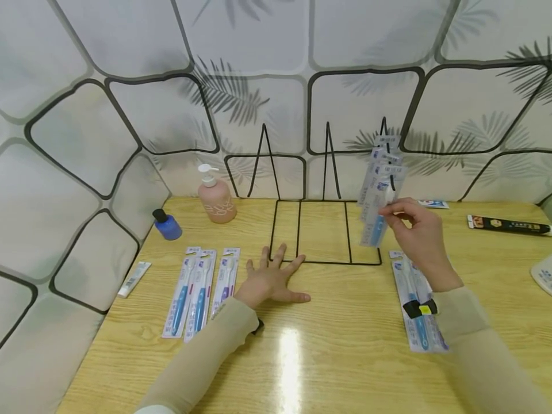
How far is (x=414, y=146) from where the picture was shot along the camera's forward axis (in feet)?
1.905

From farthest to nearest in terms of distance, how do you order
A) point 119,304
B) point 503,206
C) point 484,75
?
1. point 503,206
2. point 119,304
3. point 484,75

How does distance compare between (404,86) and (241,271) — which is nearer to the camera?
(404,86)

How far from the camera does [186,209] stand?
0.755 m

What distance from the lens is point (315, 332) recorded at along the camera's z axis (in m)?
0.526

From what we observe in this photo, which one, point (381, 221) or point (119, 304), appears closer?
point (381, 221)

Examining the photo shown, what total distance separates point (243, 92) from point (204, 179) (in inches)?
9.03

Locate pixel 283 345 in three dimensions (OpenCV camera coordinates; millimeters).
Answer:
(13, 288, 515)

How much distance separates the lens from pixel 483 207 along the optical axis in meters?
0.687

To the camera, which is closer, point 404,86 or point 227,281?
point 404,86

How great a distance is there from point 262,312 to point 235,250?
17.1cm

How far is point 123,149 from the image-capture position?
593mm

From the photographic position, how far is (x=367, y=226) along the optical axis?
0.521 m

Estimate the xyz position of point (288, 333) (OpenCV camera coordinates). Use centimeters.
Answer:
(2.4, 26.8, 52.9)

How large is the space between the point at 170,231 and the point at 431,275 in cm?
56.0

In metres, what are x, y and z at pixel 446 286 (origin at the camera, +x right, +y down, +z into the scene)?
(0.252, 0.130, 0.410)

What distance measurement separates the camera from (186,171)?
72.6 cm

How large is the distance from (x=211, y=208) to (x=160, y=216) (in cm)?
11.8

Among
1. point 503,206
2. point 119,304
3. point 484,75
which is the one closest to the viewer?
point 484,75

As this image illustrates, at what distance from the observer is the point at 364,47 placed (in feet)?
1.405

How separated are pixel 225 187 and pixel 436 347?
21.75 inches

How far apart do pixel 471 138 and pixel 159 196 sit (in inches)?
29.18

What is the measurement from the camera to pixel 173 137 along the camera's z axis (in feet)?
2.001
